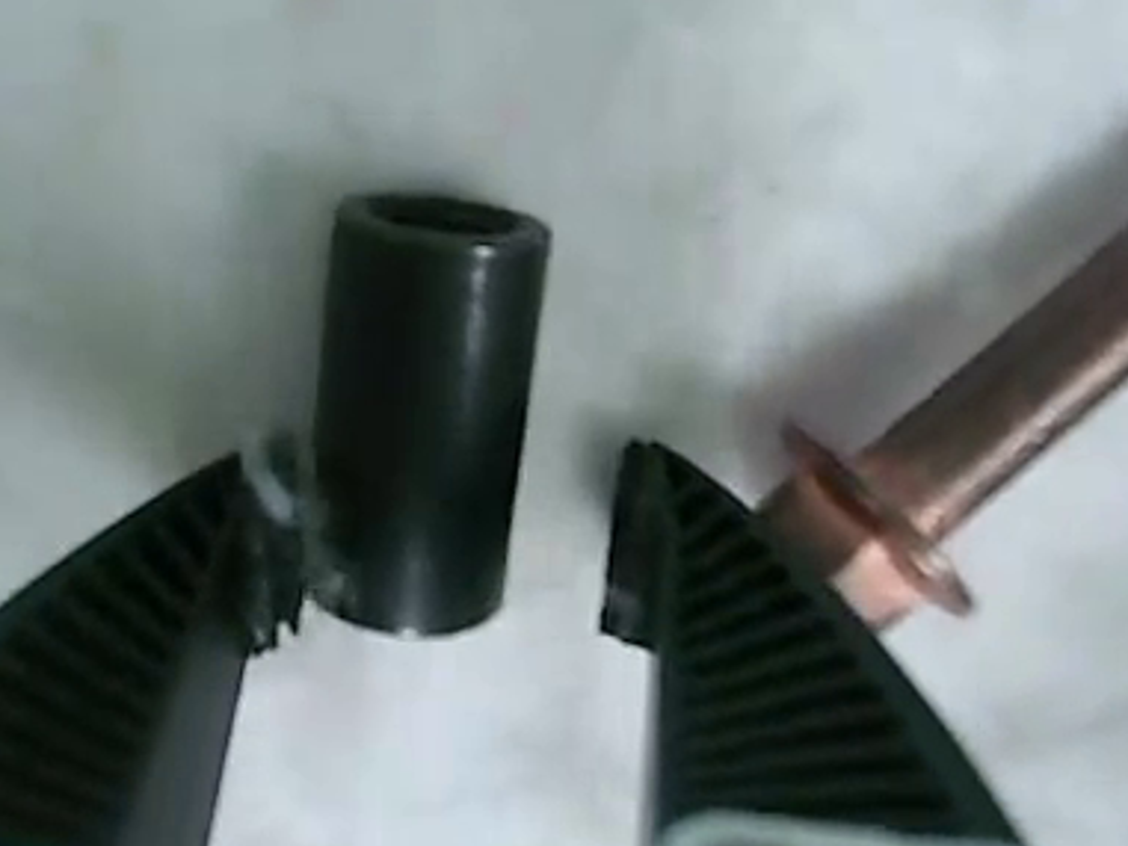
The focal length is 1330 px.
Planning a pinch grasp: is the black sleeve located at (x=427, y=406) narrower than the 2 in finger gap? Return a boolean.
true
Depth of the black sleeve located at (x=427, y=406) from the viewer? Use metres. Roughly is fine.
0.11
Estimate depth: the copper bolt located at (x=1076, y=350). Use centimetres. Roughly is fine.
11
